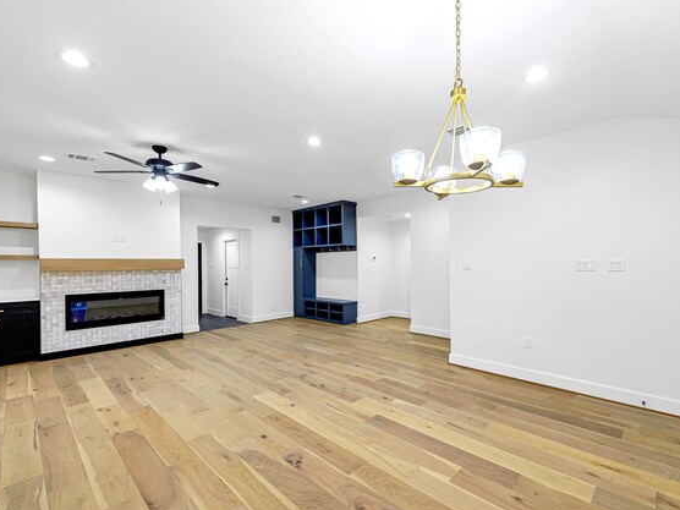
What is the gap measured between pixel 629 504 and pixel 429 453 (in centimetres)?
113

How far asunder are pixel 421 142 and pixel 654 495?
11.0 ft

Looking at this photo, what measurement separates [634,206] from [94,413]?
5392 millimetres

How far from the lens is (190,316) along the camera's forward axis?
21.3ft

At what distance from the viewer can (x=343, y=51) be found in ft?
6.78

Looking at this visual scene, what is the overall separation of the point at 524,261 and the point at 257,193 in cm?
482

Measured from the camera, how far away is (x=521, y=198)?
3561 millimetres

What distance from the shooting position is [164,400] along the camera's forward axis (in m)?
3.29

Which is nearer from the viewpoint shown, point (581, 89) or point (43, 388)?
point (581, 89)

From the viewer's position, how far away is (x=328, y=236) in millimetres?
7339

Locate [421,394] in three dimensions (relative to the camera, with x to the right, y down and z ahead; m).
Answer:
(0.86, 1.45, 3.27)

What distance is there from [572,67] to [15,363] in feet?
23.8

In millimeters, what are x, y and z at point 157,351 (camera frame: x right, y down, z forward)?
(-2873, 1531, 5198)

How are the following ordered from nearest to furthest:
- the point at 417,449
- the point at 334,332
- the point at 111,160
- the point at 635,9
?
1. the point at 635,9
2. the point at 417,449
3. the point at 111,160
4. the point at 334,332

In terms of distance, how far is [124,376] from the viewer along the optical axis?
4.06 meters

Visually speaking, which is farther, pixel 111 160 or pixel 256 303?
pixel 256 303

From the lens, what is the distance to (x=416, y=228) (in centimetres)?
610

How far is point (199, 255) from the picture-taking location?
30.1 feet

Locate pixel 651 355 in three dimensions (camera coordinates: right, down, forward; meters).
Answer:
(2.87, 0.92, 2.78)

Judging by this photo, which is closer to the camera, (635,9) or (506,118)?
(635,9)

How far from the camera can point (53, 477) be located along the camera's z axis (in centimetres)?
217

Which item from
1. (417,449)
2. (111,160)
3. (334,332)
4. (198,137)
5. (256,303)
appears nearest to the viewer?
(417,449)

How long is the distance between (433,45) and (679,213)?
8.85 ft
